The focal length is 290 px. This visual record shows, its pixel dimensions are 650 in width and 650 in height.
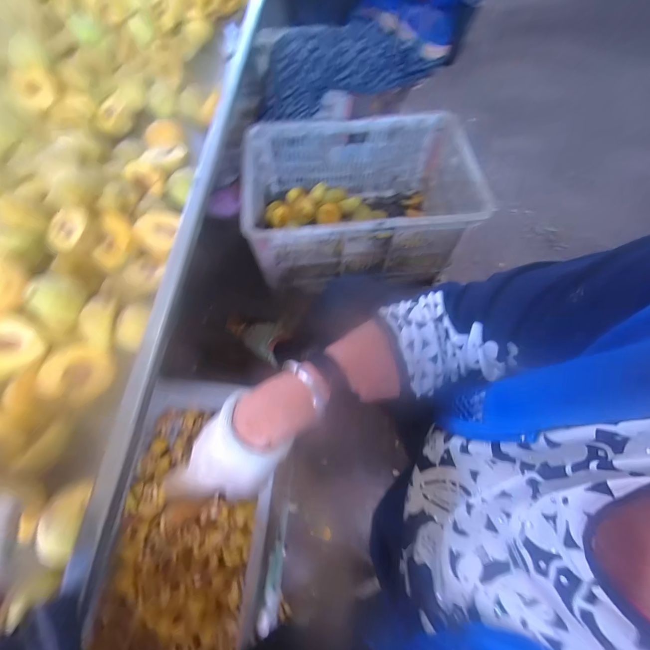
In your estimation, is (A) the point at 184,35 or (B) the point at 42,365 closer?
(B) the point at 42,365

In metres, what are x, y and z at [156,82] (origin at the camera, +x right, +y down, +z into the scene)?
(-0.315, -0.452, 0.549)

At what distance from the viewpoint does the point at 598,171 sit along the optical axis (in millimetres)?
1030

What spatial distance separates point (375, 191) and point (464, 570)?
35.68 inches

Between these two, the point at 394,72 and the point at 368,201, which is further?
the point at 368,201

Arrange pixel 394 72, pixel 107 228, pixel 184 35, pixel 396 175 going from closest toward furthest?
pixel 107 228, pixel 184 35, pixel 394 72, pixel 396 175

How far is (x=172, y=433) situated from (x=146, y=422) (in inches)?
2.38

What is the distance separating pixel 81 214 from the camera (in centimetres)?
37.9

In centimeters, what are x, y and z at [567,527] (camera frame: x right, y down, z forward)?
(12.8, 10.7, 15.5)

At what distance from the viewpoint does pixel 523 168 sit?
3.226 ft

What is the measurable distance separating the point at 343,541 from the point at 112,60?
1.061 metres

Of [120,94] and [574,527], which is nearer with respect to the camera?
[574,527]

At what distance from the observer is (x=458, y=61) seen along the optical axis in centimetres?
74.5

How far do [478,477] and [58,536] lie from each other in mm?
380

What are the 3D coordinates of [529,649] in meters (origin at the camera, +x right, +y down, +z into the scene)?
(0.103, 0.164, 0.148)

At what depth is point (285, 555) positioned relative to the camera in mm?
598

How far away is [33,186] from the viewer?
0.398 m

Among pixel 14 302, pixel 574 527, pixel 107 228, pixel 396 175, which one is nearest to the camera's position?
pixel 574 527

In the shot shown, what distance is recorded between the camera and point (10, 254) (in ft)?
1.093

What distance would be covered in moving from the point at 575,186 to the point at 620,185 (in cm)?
14.7

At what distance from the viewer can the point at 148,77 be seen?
1.803 feet

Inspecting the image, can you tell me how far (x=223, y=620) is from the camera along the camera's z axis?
0.514 meters
